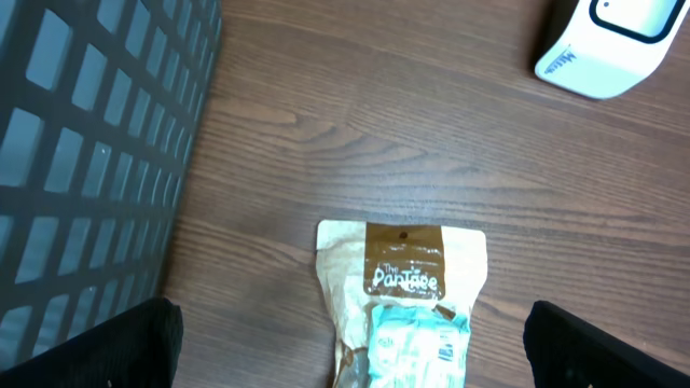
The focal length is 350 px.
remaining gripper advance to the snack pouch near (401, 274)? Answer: 16.6 cm
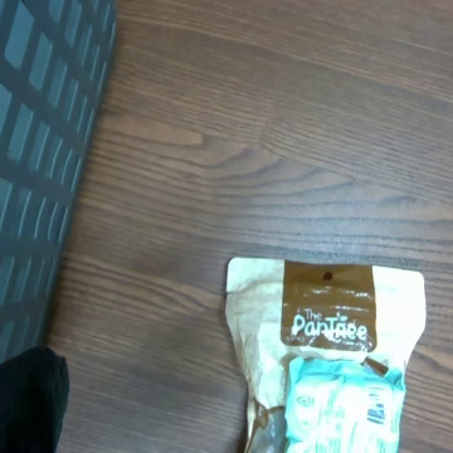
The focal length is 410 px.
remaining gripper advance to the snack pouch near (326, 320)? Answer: 16.6 cm
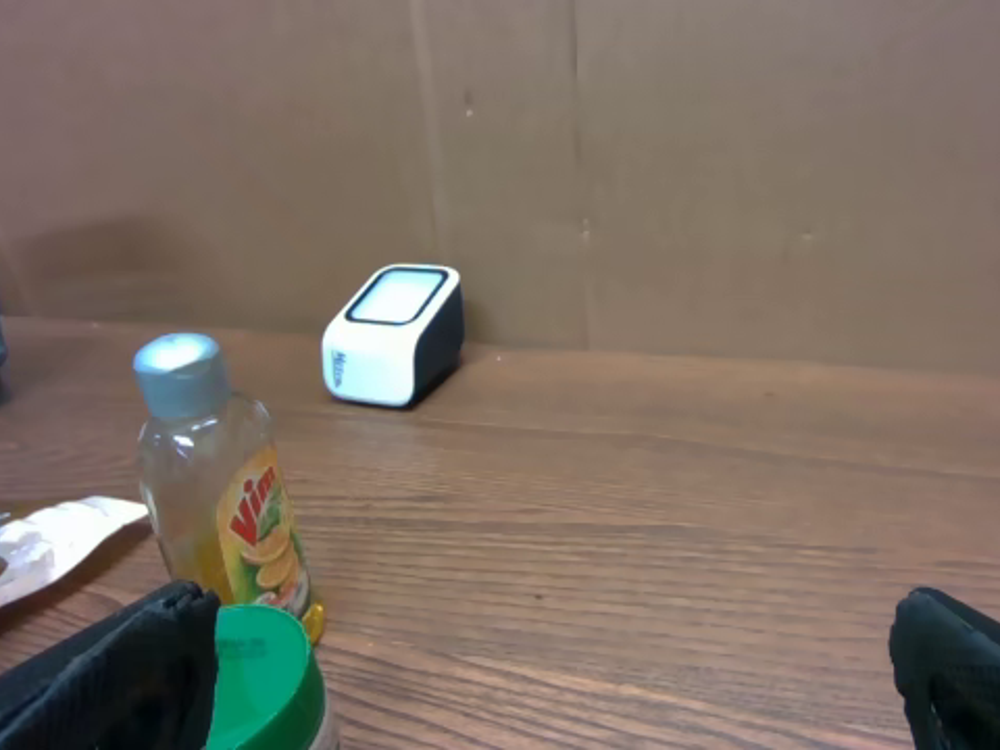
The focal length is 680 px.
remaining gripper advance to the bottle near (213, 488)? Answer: 15.7 cm
